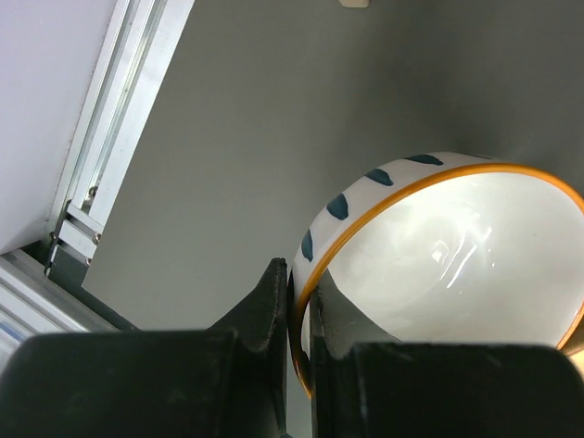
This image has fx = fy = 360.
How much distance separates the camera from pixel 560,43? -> 171mm
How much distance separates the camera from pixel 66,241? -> 325mm
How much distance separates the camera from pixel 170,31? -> 233mm
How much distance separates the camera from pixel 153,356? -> 33mm
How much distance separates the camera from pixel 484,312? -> 159mm
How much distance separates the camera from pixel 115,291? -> 302mm
